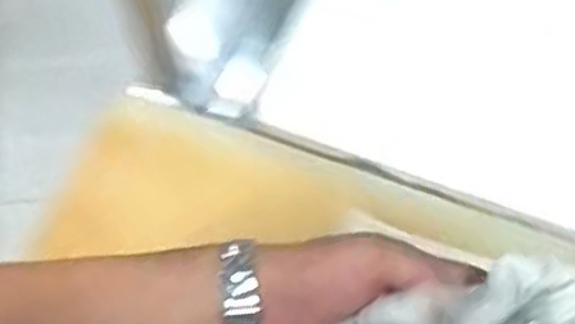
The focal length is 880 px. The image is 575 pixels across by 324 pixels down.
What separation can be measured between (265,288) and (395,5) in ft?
1.537

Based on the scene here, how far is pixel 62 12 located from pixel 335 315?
1394 millimetres

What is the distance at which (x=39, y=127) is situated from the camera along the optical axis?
70.05 inches

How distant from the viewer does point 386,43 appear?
33.87 inches

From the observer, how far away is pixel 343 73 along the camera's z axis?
847 mm

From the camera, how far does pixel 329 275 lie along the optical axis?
17.58 inches

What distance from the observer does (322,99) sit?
0.838 m

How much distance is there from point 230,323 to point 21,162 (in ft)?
4.648

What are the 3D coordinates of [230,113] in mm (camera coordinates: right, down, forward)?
(-52, -43, 816)

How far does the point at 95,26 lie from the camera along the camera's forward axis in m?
1.737

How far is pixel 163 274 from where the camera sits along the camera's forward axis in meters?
0.462

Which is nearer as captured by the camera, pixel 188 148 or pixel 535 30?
pixel 188 148

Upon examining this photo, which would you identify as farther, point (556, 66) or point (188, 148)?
point (556, 66)

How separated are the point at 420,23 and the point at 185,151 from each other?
10.31 inches

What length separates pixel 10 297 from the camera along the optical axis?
0.434 meters

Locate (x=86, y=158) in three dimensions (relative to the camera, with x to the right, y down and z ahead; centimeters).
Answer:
(-17.3, -0.2, 77.3)

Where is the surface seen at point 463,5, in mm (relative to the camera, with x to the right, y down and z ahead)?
(173, -152, 877)

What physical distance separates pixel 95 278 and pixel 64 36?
1.358 metres

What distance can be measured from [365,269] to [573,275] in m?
0.105

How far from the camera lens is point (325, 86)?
84.0 cm
